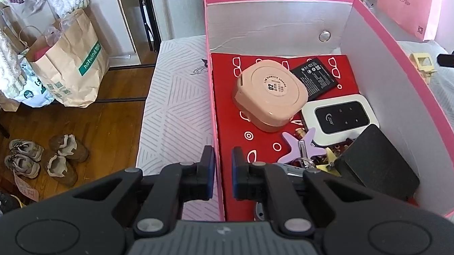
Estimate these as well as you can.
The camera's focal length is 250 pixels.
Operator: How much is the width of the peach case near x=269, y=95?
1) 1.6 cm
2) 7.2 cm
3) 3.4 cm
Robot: 2
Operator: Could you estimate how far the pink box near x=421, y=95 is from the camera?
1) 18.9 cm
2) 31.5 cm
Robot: 1
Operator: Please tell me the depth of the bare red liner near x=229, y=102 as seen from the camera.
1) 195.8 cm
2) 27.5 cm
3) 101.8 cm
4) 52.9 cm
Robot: 2
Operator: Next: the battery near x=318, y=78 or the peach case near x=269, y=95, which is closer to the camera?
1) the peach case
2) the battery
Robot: 1
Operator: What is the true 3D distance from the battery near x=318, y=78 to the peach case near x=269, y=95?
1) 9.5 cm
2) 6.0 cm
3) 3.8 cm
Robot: 1
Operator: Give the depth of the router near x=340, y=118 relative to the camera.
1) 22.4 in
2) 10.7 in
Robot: 2
